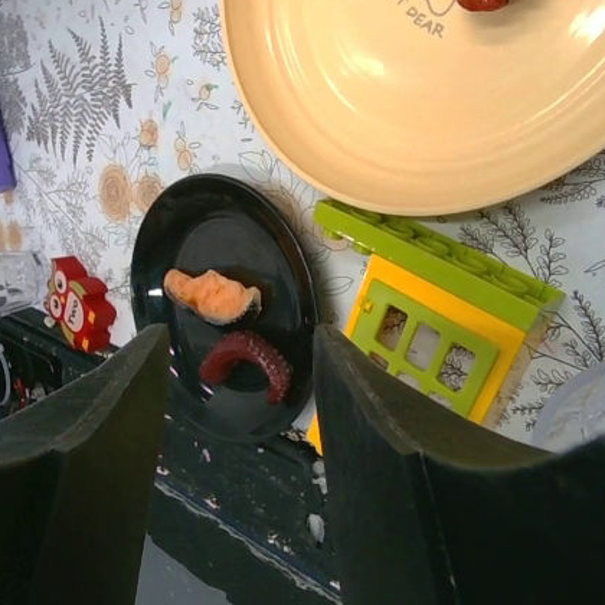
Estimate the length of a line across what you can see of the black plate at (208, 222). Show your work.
Actual span ≈ 14.6 cm
Edges: (170, 187), (286, 427)
Span in the image = √((286 - 170)² + (427 - 187)²) = 267 px
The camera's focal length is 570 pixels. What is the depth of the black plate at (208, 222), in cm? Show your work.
Distance = focal length × actual span / span in the image = 570 × 14.6 / 267 = 31.2 cm
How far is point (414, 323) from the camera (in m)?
0.21
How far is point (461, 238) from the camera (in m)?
0.23
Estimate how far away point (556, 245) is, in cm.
20.5
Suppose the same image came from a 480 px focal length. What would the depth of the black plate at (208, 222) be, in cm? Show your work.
Distance = focal length × actual span / span in the image = 480 × 14.6 / 267 = 26.2 cm
